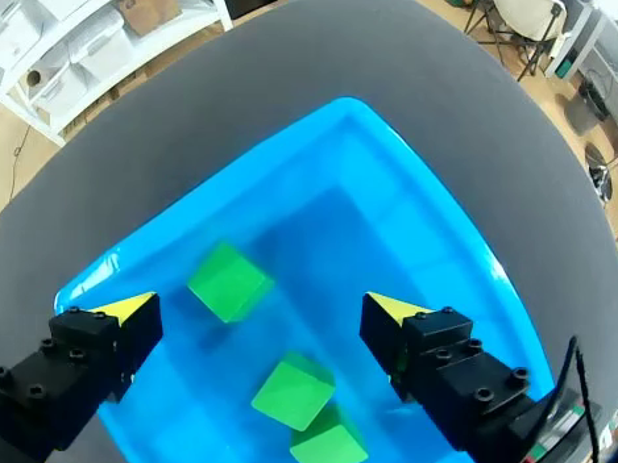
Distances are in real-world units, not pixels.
How far is it from pixel (181,271) over to pixel (306,51)?
=> Pixel (306,51) lies at a distance from pixel (181,271) of about 20.0 cm.
How far is it from pixel (341,84) over to pixel (424,215)?
=> Pixel (424,215) lies at a distance from pixel (341,84) of about 13.6 cm.
How far is it from pixel (461,245) over to pixel (84,117)?
=> Pixel (84,117) lies at a distance from pixel (461,245) of about 161.1 cm.
Report the depth value at pixel (181,271).
=> The estimated depth of pixel (181,271) from the camera is 13.5 cm.
